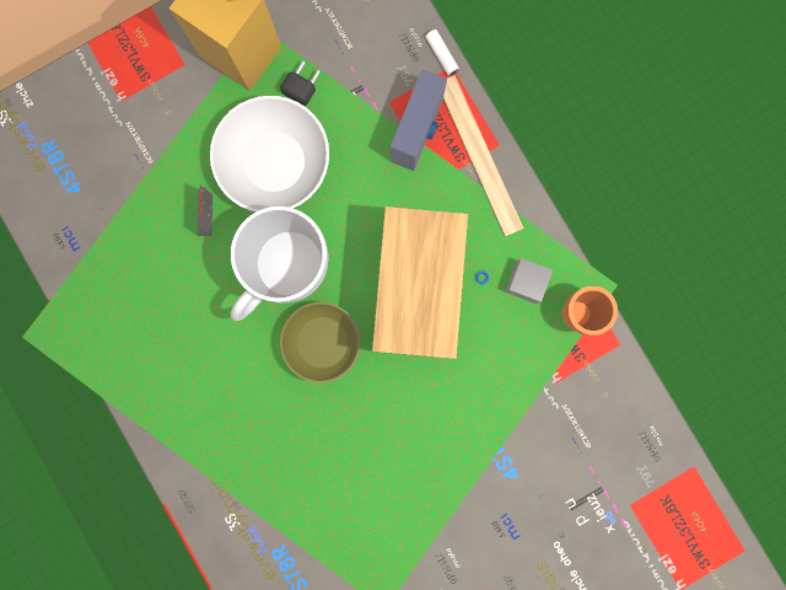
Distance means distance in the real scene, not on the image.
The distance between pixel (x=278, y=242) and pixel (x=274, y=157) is 9.2 cm.
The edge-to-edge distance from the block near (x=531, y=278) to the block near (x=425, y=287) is 5.4 cm.
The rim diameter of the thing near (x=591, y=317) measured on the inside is 4.0 cm.
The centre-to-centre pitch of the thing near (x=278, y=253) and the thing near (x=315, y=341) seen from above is 9.2 cm.
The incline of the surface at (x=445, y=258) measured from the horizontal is 0 degrees.
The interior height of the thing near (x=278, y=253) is 9.1 cm.
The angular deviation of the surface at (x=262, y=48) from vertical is 0 degrees.
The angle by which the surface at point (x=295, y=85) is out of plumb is 89 degrees.
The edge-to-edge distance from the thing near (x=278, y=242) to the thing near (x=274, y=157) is 0.7 cm.
